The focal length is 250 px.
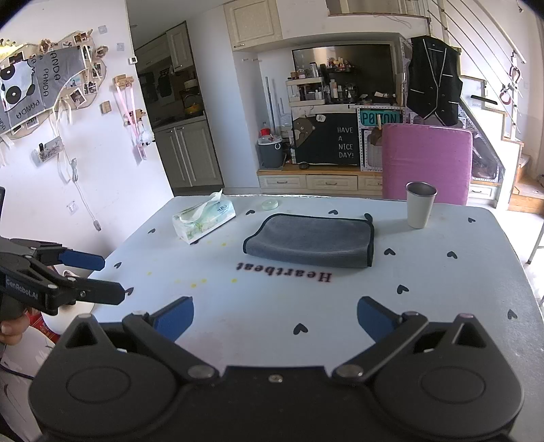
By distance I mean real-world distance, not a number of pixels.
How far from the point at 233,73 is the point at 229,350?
2.308 metres

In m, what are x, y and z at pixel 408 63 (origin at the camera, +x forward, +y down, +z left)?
(1.418, -1.335, -1.012)

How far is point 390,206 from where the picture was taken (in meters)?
0.700

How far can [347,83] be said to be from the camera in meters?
1.870

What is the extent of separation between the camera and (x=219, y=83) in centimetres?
204.5

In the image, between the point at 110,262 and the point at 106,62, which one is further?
the point at 106,62

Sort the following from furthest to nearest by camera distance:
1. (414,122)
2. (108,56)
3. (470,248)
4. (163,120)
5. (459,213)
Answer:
(163,120)
(414,122)
(108,56)
(459,213)
(470,248)

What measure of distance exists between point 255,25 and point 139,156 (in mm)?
1492

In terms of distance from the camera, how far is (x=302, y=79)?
1917mm

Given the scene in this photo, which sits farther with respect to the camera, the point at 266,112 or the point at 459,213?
the point at 266,112

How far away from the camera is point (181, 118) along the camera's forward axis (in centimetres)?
251.9

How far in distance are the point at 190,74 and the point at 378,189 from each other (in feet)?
7.416

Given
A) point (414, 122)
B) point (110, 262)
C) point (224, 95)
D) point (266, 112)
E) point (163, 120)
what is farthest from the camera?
point (163, 120)

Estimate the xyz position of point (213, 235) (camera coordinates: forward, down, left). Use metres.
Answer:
(0.722, -0.001, 0.186)

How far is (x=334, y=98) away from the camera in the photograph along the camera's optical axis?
6.370 feet

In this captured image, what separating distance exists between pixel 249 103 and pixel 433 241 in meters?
2.230

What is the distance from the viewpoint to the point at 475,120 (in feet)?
4.732

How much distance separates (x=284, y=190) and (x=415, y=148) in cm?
134.8

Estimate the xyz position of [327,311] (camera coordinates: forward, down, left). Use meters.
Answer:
(0.447, 0.140, -0.093)

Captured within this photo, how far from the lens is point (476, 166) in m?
1.684

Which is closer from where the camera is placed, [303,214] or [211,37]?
[303,214]

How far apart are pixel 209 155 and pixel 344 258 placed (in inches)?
96.10

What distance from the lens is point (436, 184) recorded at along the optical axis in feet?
5.564
